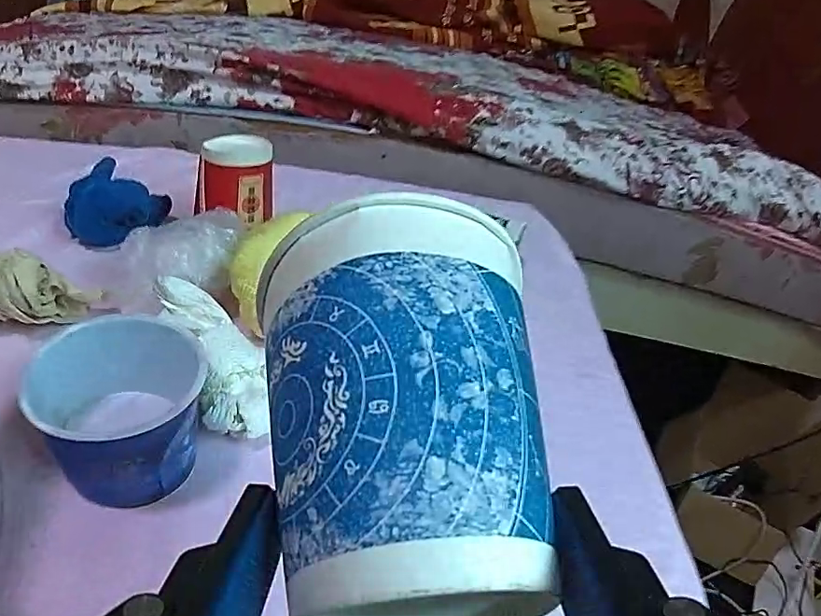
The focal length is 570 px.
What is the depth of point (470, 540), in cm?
8.3
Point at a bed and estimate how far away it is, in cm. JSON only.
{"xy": [406, 99], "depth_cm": 63.4}
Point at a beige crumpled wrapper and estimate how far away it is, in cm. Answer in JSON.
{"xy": [16, 285], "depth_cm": 27.2}
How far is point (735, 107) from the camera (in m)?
1.237
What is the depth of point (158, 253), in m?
0.313
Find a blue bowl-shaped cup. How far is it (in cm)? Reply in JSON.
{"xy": [113, 408], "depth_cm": 26.2}
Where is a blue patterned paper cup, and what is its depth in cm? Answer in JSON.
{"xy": [406, 416], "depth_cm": 9.0}
